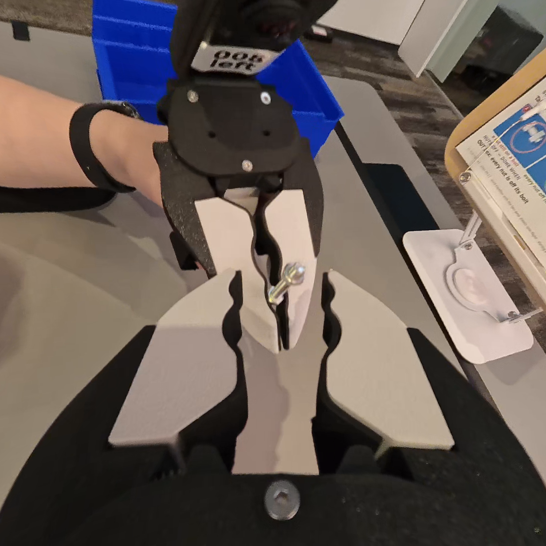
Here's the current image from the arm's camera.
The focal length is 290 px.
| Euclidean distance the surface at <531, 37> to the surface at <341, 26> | 1.81m |
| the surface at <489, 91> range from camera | 3.20m |
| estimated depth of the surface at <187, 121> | 0.16m |
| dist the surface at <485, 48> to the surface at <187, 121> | 4.11m |
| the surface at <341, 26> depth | 2.75m |
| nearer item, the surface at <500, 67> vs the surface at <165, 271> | The surface at <165, 271> |
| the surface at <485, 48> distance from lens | 2.98m |
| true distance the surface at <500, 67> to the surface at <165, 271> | 4.20m |
